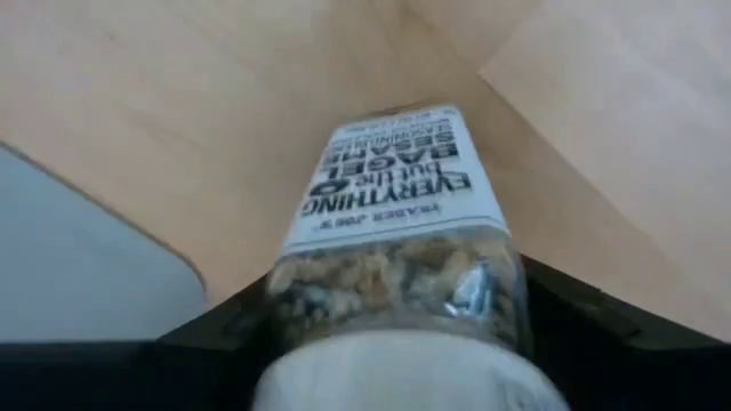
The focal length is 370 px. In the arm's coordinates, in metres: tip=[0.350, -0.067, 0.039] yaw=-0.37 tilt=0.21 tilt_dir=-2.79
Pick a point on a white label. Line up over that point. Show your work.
White label: pixel (400, 184)
Where the gripper would land: (409, 200)
Offset right in the image ~ -0.001 m
Offset up in the image ~ 0.031 m
Image right, in the arm's axes = (cos(yaw), sin(yaw)) = (cos(-0.37), sin(-0.37)) = (0.932, -0.362)
Image up, in the arm's axes = (-sin(yaw), cos(yaw)) = (0.362, 0.932)
Move = offset right * image right + offset up * image up = -0.001 * (0.932, -0.362) + 0.031 * (0.362, 0.932) = (0.010, 0.029) m
Target = tip + move = (0.350, -0.067) + (0.010, 0.029) = (0.360, -0.038) m
Length of the move = sqrt(0.010**2 + 0.029**2) = 0.031 m
Lined up already (within 0.02 m)? 0.031 >= 0.02, so no
